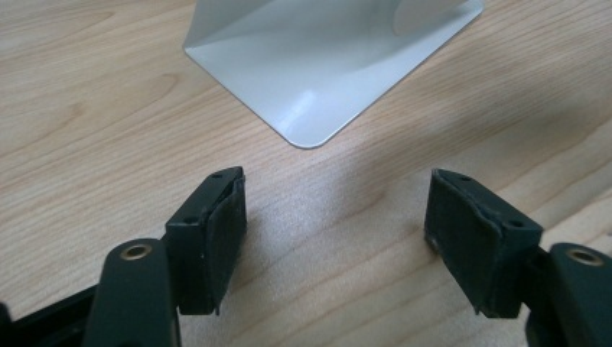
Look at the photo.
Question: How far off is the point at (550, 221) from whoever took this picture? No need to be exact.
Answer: Its depth is about 0.11 m.

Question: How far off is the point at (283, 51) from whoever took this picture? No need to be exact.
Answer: Its depth is about 0.15 m.

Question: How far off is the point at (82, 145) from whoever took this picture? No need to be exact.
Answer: Its depth is about 0.12 m.

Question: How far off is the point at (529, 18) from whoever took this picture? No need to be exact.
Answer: Its depth is about 0.17 m.

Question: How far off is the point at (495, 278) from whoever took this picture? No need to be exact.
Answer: Its depth is about 0.07 m.

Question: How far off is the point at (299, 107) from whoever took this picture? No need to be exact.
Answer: Its depth is about 0.13 m.

